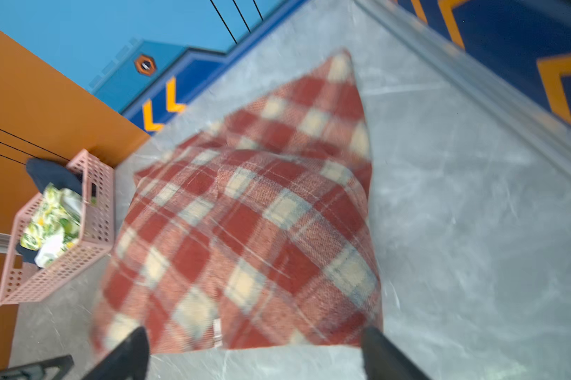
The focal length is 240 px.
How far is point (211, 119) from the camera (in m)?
0.527
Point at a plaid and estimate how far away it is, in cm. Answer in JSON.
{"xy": [244, 253], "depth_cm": 26.3}
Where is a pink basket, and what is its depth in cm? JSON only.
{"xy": [29, 282], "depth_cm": 54.0}
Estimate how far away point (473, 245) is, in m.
0.251
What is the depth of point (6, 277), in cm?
60.4
